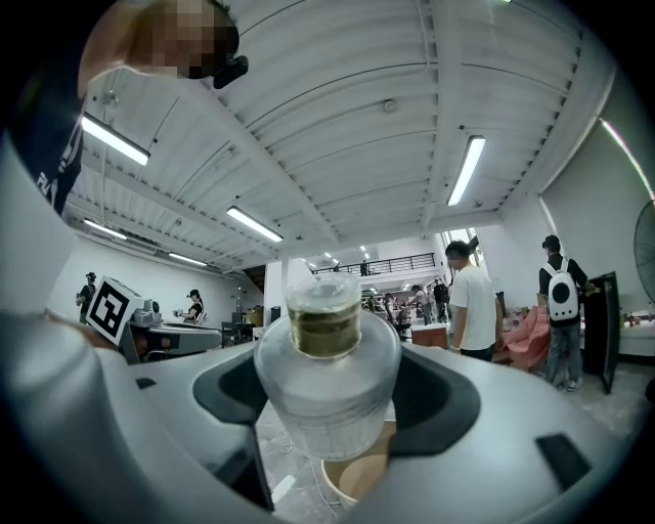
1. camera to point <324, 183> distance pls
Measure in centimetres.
205.7 centimetres from the camera.
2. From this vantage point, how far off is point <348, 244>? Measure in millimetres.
Point <348, 244> sits about 3585 millimetres away.
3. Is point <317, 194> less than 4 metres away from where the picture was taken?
yes
